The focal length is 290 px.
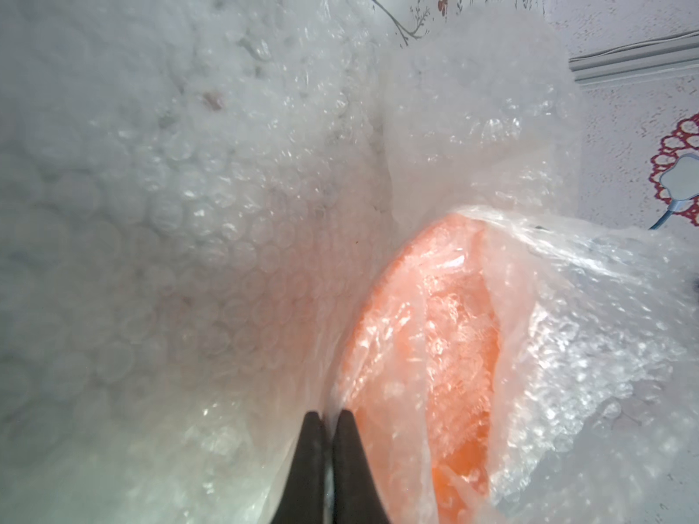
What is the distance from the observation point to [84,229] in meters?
0.069

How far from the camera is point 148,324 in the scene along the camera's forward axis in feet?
0.271

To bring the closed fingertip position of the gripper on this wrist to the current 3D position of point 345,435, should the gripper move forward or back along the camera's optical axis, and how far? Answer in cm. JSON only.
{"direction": "back", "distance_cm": 2.0}

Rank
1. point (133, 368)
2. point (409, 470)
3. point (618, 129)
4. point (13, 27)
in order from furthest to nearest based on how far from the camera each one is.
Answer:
1. point (618, 129)
2. point (409, 470)
3. point (133, 368)
4. point (13, 27)

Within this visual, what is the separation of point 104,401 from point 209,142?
0.076 meters

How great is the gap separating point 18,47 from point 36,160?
2.1 cm

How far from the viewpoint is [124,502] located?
0.277 feet

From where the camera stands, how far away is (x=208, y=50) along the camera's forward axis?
0.085 meters

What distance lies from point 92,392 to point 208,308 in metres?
0.035

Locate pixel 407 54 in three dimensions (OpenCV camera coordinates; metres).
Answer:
(0.032, -0.109, 0.165)

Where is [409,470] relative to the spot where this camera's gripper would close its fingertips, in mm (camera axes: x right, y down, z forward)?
(26, 19, 9)

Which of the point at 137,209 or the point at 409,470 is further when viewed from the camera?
the point at 409,470

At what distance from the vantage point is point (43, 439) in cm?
6.8

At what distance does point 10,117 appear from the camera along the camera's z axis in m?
0.057

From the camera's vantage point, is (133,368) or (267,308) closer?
(133,368)

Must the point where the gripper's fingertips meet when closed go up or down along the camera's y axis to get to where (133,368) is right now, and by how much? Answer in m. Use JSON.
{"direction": "up", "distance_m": 0.021}

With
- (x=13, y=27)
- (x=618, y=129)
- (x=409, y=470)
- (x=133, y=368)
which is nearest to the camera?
(x=13, y=27)

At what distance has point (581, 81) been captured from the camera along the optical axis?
60.8 cm

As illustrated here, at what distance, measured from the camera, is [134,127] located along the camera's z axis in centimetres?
7.4

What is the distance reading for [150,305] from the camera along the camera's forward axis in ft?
0.270

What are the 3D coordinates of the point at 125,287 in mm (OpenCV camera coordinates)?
(-61, 7, 77)

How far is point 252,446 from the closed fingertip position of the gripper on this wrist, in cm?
4.7

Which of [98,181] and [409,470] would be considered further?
[409,470]

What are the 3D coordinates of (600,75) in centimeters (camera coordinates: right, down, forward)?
(47.7, -33.3, 58.3)

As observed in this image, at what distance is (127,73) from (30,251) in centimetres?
4.6

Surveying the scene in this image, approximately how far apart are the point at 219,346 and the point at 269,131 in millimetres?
74

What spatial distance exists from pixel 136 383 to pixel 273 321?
0.048 meters
